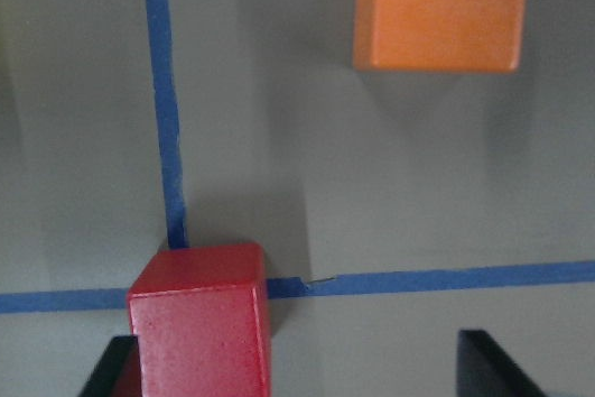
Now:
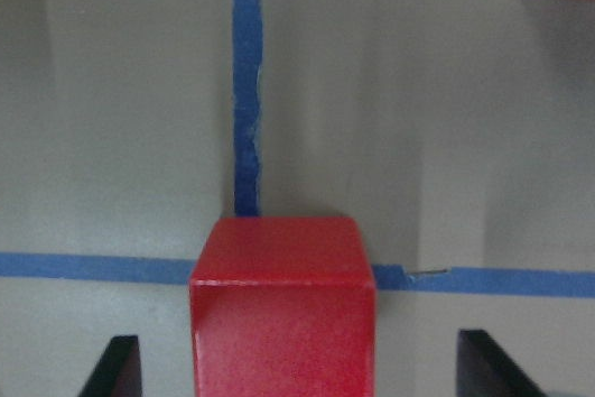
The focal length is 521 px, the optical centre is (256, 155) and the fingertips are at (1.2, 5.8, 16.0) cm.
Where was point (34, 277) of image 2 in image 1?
[14, 313]
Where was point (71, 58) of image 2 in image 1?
[36, 139]
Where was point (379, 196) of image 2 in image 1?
[276, 225]
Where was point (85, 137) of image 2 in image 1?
[49, 198]
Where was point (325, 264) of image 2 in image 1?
[226, 274]
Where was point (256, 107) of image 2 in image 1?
[178, 165]
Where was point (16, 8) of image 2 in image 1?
out of view
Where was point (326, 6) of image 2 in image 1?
[222, 89]
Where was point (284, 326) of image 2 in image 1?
[199, 322]
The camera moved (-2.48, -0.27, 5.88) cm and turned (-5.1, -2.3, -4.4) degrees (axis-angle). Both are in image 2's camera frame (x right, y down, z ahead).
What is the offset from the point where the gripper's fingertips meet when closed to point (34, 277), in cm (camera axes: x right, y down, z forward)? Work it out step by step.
In image 1: (14, 313)
Lens distortion: small
Without the rotation = (14, 313) rotated by (5.1, 2.3, 4.4) degrees = (35, 244)
Disparity in y = 244 - 277 = -33 px
Pixels from centre = 244 - 155 = 89 px
Depth = (focal length * move down - pixels from centre * move ahead) / disparity = (521 * (-0.27) - 89 * 5.88) / (-33) = (-140.67 - 523.32) / (-33) = -663.99 / (-33) = 20.1 cm
Right of the camera = (x - centre x) * depth / focal length = (34 - 256) * 20.1 / 521 = -8.6 cm
Down from the camera = (y - centre y) * depth / focal length = (277 - 155) * 20.1 / 521 = 4.7 cm
Offset = (right, down, depth) - fingertips = (-8.6, 4.7, 20.1) - (1.2, 5.8, 16.0) = (-9.8, -1.1, 4.1) cm
Between the fingers? no
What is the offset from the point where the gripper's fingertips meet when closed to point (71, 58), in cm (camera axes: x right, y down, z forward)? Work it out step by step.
In image 1: (36, 139)
Lens distortion: small
Without the rotation = (36, 139) rotated by (5.1, 2.3, 4.4) degrees = (62, 77)
Disparity in y = 77 - 58 = 19 px
Pixels from centre = 77 - 155 = -78 px
Depth = (focal length * move down - pixels from centre * move ahead) / disparity = (521 * (-0.27) - (-78) * 5.88) / 19 = (-140.67 - (-458.64)) / 19 = 317.97 / 19 = 16.7 cm
Right of the camera = (x - centre x) * depth / focal length = (71 - 256) * 16.7 / 521 = -5.9 cm
Down from the camera = (y - centre y) * depth / focal length = (58 - 155) * 16.7 / 521 = -3.1 cm
Offset = (right, down, depth) - fingertips = (-5.9, -3.1, 16.7) - (1.2, 5.8, 16.0) = (-7.1, -8.9, 0.7) cm
Between the fingers? no
